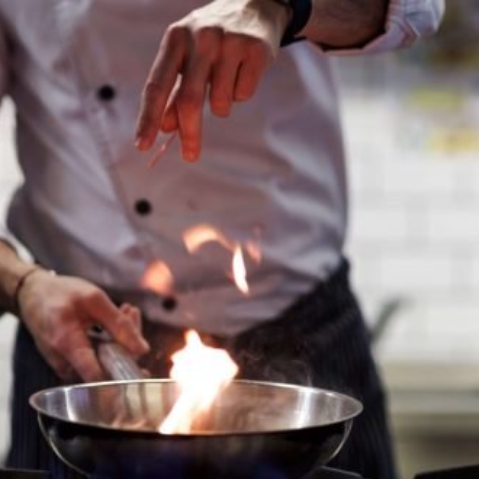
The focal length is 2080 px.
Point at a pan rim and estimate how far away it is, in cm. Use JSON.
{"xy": [198, 433], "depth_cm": 170.4}
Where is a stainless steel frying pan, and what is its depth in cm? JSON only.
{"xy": [203, 453], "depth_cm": 164.9}
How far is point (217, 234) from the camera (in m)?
2.331
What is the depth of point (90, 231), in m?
2.343
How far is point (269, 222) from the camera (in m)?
2.353
